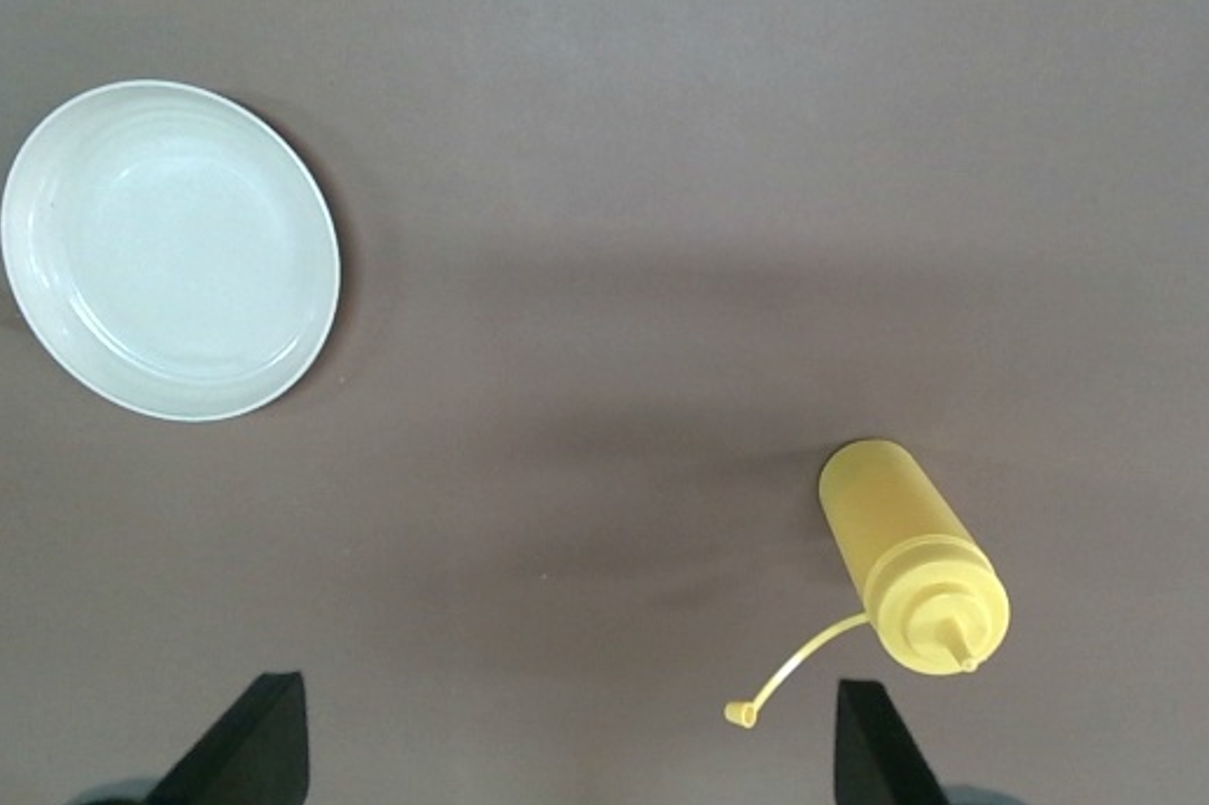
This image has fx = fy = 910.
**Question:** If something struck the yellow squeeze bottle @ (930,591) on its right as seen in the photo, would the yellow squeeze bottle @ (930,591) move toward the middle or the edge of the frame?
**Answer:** The middle

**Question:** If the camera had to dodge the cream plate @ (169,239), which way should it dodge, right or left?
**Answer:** Right

